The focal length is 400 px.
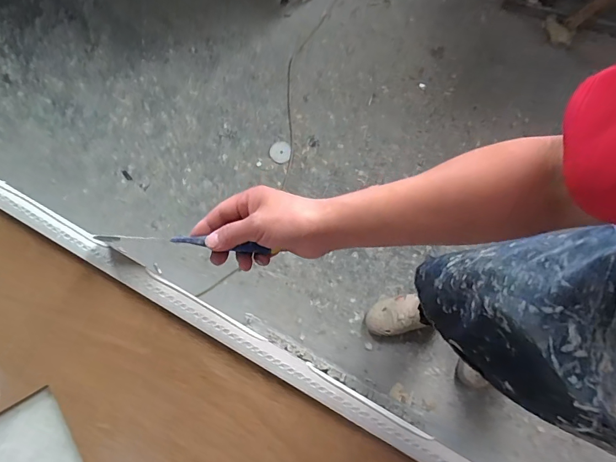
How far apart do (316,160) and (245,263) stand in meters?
1.017

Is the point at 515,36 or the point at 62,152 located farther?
the point at 515,36

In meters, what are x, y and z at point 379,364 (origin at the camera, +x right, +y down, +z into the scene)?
(0.232, 0.438, 1.311)

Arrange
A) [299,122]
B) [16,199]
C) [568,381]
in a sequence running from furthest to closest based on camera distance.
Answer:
[299,122], [568,381], [16,199]

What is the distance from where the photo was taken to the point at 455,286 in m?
0.794

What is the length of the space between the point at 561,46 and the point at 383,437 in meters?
1.694

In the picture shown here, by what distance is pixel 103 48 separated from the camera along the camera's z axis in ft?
4.807

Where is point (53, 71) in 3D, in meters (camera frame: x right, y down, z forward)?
(-0.937, -0.586, 1.417)

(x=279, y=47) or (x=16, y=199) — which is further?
(x=279, y=47)

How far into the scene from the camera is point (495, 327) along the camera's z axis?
0.679 m

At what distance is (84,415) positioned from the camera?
41.3 centimetres

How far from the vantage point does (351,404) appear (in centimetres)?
40.6

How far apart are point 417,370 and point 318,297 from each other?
400mm

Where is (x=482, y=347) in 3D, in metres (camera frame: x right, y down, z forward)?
(0.340, 0.229, 0.792)

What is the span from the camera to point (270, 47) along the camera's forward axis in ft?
4.895

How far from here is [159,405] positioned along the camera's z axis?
16.29 inches

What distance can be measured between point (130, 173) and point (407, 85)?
105.6 centimetres

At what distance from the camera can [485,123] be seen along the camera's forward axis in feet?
4.711

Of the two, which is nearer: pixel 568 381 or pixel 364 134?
pixel 568 381

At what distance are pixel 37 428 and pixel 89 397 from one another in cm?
6.5

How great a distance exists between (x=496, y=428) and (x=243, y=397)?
119.8cm

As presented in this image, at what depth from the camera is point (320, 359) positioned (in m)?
1.181

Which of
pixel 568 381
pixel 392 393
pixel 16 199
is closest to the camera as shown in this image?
pixel 16 199
